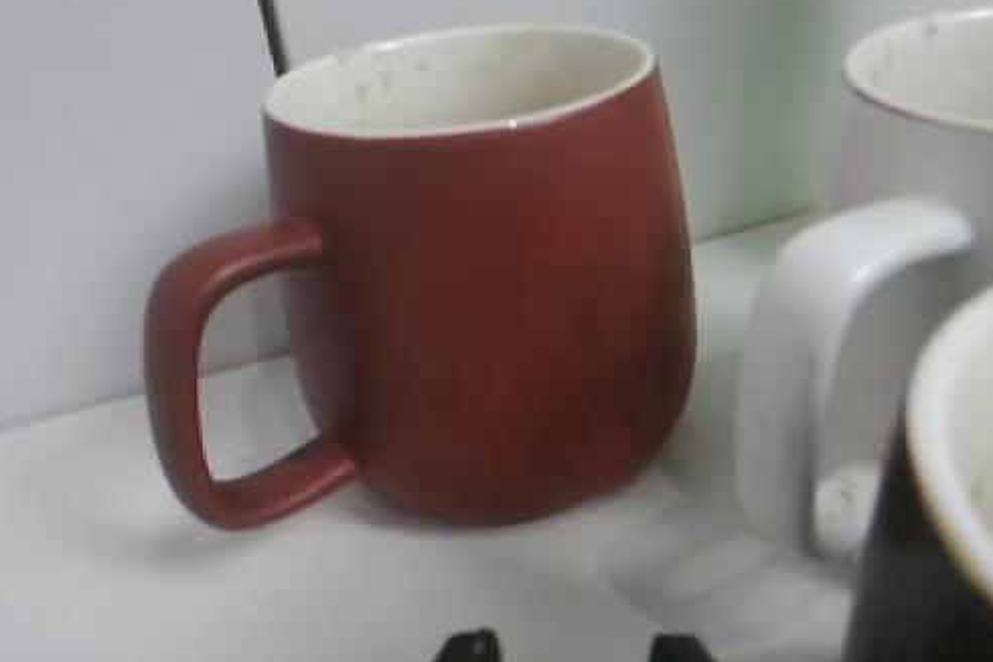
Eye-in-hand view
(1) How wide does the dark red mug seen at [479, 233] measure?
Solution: 103 millimeters
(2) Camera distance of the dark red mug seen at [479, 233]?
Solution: 173 millimeters
